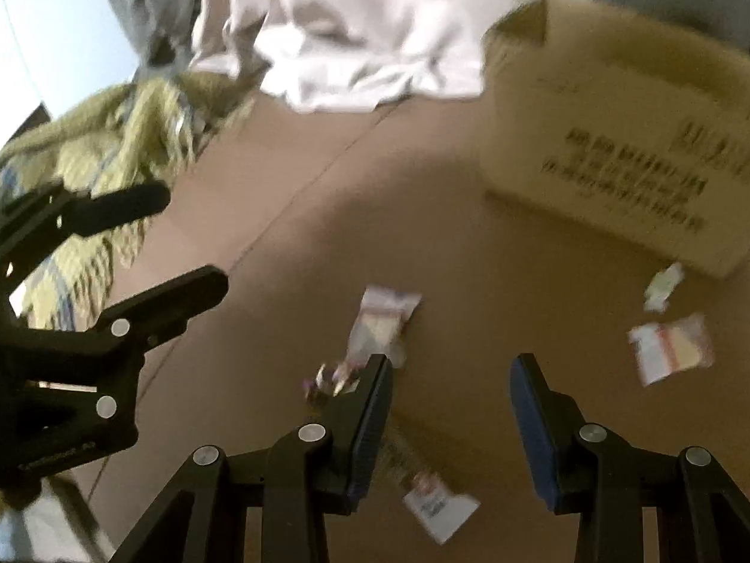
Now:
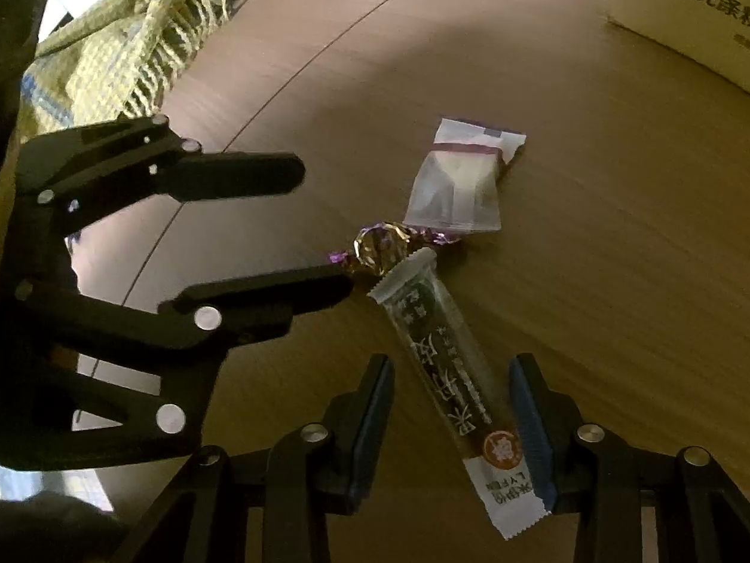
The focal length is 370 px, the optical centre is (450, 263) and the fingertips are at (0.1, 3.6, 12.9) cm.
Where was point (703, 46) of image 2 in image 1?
[554, 203]
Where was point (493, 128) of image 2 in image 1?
[399, 292]
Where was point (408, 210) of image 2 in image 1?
[347, 355]
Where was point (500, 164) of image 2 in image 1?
[402, 322]
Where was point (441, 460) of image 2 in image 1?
[387, 499]
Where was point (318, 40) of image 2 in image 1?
[272, 206]
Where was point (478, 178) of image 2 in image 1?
[389, 334]
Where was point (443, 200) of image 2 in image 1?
[368, 347]
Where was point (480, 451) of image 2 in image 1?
[412, 486]
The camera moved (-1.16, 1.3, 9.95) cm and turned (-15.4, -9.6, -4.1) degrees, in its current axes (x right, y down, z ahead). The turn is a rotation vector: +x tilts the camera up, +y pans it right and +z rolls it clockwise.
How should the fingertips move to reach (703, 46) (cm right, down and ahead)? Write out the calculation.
Match in image 1: (554, 203)
Lens distortion: too large to triangulate
Depth ≈ 15.3 cm
Right of the camera ≈ 15.1 cm
Down from the camera ≈ -12.9 cm
From the fingertips = (right, down, depth) - fingertips = (15.1, -12.9, 15.3) - (0.1, 3.6, 12.9) = (15.0, -16.5, 2.4) cm
Between the fingers? no
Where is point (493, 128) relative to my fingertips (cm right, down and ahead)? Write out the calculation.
Match in image 1: (399, 292)
Lens distortion: too large to triangulate
Depth ≈ 17.0 cm
Right of the camera ≈ 2.1 cm
Down from the camera ≈ -6.5 cm
From the fingertips = (right, down, depth) - fingertips = (2.1, -6.5, 17.0) - (0.1, 3.6, 12.9) = (2.0, -10.1, 4.1) cm
Between the fingers? no
